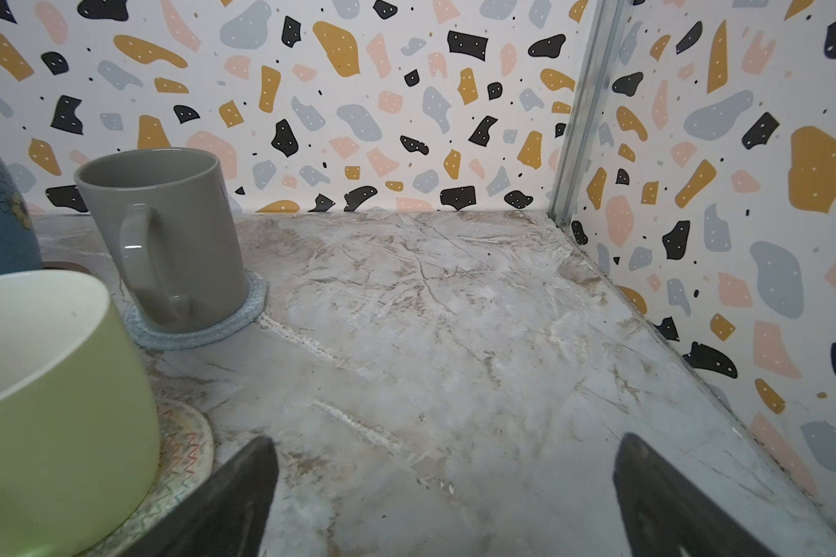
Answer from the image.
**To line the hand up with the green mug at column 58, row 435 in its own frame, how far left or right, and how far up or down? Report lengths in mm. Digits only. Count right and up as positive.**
-145, -26

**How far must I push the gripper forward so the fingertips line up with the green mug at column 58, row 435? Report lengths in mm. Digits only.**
24

